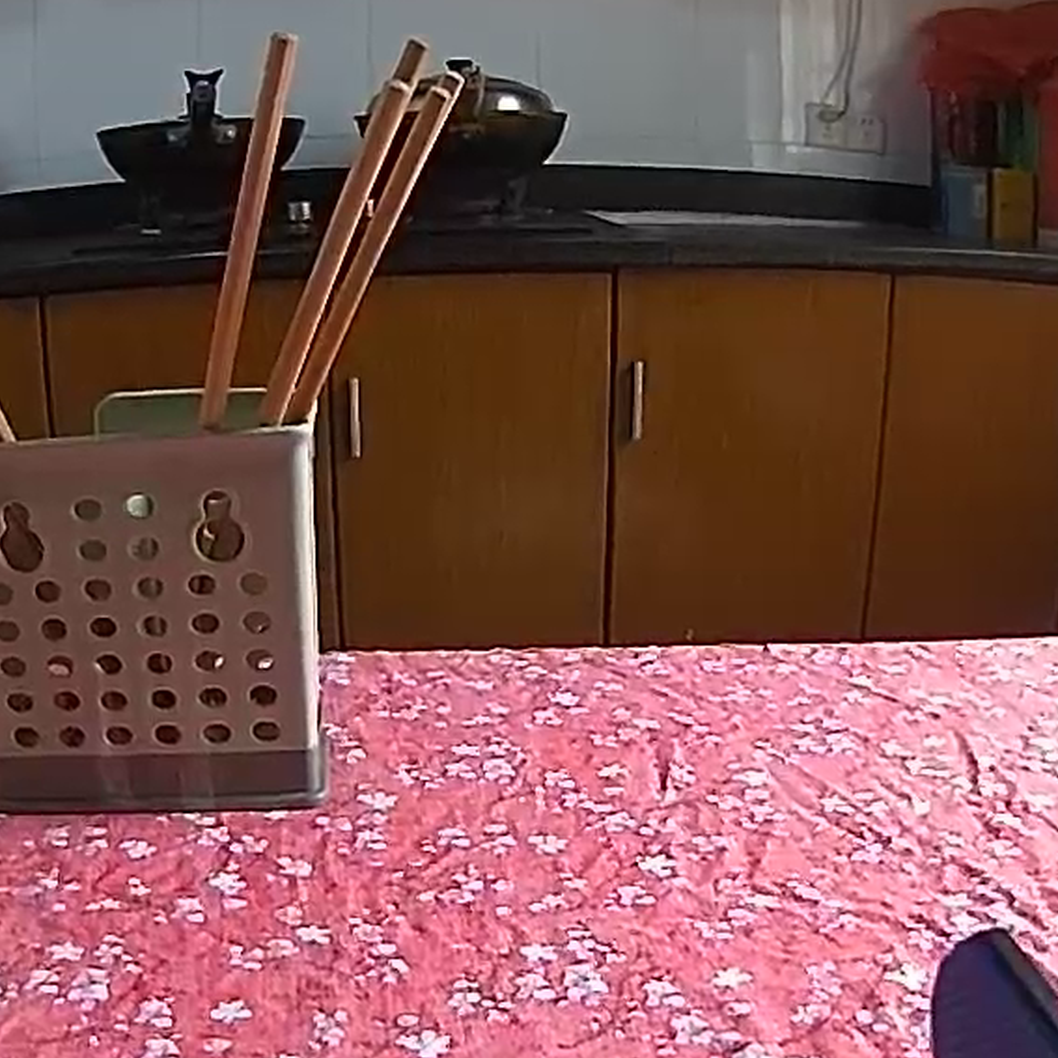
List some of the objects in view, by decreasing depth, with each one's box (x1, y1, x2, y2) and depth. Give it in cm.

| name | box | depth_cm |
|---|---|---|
| brown wooden cabinet | [608, 272, 888, 644] | 158.5 |
| brown wooden cabinet | [327, 274, 614, 647] | 155.0 |

